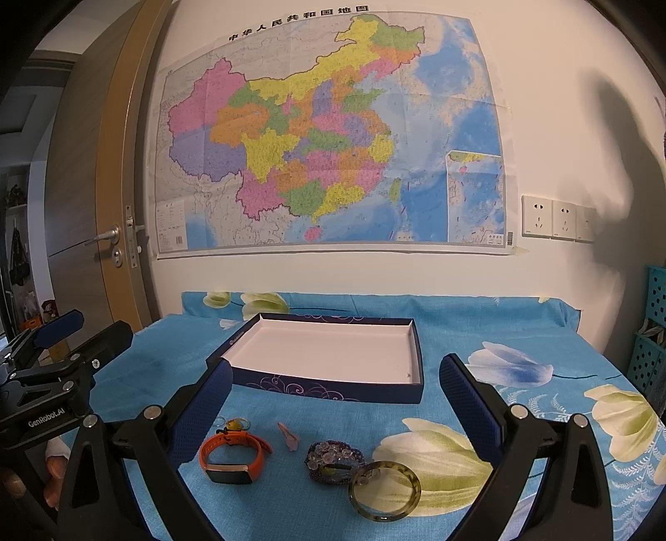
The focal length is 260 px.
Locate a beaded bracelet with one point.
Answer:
(333, 458)

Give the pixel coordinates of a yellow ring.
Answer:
[235,425]

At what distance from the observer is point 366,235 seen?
0.50m

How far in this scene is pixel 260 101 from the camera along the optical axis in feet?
1.49

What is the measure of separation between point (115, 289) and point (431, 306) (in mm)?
827

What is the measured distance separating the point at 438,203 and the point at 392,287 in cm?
19.8

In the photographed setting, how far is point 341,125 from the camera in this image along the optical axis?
0.44 meters

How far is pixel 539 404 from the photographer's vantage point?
0.719 ft

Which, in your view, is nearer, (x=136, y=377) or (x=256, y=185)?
(x=136, y=377)

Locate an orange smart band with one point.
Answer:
(233, 456)

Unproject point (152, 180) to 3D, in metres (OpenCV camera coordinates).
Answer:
(-0.544, -0.322, 0.571)

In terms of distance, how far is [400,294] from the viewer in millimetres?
522

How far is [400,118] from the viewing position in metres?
0.42

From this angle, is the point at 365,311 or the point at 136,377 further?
the point at 365,311

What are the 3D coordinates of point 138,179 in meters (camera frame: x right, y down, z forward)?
(-0.614, -0.339, 0.569)

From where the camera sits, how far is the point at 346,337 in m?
0.44

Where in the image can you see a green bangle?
(385, 491)

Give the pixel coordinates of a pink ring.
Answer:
(289, 437)

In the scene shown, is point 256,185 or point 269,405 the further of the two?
point 256,185

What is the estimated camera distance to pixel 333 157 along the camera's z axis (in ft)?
1.53

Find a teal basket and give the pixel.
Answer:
(654, 333)

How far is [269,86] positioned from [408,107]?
0.32 metres

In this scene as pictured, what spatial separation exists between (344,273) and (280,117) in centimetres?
37.9
